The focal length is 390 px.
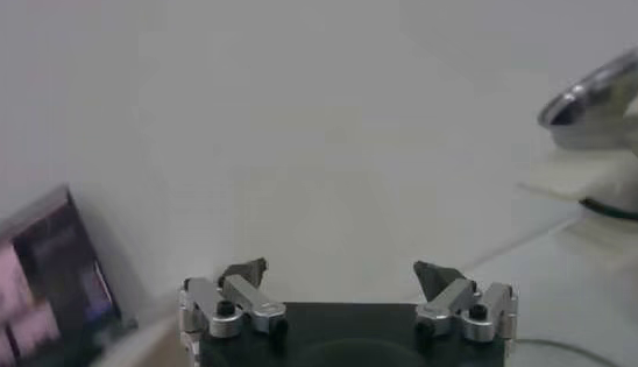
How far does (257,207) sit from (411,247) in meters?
0.261

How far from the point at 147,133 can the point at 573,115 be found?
2.035ft

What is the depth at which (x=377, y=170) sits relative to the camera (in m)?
0.610

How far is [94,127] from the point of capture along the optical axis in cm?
67.9

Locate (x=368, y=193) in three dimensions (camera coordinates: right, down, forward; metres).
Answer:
(0.080, 0.017, 0.617)

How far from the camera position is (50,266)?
0.684 metres

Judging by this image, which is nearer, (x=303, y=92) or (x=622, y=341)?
(x=622, y=341)

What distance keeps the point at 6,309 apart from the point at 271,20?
70.1 centimetres

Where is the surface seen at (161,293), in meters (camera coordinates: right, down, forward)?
(-0.283, 0.196, 0.694)

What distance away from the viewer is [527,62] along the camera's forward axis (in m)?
0.554

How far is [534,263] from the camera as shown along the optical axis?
527 mm

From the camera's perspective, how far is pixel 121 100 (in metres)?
0.665

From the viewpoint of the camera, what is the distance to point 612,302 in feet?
1.282

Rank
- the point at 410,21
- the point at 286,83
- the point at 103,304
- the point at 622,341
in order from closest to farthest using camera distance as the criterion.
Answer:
the point at 622,341 → the point at 410,21 → the point at 286,83 → the point at 103,304

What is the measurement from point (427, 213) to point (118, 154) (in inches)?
21.25

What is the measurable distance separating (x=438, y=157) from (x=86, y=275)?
2.049 feet

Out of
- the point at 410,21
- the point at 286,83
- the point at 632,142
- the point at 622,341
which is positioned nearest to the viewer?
the point at 632,142

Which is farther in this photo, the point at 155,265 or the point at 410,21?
the point at 155,265

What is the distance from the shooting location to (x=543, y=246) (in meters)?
0.554

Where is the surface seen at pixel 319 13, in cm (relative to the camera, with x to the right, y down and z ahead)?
(0.1, -26.5, 59.4)

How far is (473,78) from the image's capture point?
57.0 cm

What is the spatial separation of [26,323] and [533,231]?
2.889 ft
